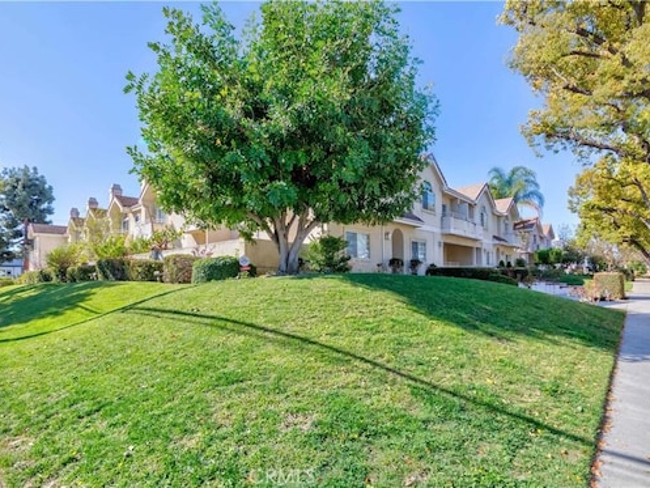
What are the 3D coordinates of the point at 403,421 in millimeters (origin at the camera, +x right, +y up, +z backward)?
(895, -2026, -4482)

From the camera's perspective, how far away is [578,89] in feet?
45.6

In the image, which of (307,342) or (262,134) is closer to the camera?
(307,342)

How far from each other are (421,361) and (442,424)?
1765 mm

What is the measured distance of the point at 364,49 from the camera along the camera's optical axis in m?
12.5

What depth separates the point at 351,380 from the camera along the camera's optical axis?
5.49m

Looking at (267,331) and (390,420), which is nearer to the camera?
(390,420)

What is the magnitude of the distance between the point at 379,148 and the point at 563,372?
24.9ft

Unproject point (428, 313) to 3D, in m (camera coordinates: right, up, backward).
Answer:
(2.33, -1.56, -8.87)

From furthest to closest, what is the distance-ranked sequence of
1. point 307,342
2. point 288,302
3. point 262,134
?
point 262,134, point 288,302, point 307,342

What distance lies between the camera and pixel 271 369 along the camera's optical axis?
5780mm

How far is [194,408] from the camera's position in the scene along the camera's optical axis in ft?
15.8

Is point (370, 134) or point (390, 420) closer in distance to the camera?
point (390, 420)

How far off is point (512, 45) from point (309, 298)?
1281cm

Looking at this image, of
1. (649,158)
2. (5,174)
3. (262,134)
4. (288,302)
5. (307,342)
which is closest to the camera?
(307,342)

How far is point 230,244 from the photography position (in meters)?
18.8

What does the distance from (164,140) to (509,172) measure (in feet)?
151

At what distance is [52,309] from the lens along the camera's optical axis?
1450 centimetres

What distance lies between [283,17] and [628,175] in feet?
76.7

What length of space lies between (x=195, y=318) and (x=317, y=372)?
392 cm

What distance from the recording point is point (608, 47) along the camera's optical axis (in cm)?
1304

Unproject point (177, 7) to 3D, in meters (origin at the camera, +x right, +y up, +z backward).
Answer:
(-4.51, 7.23, -12.08)

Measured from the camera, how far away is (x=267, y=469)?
373 centimetres
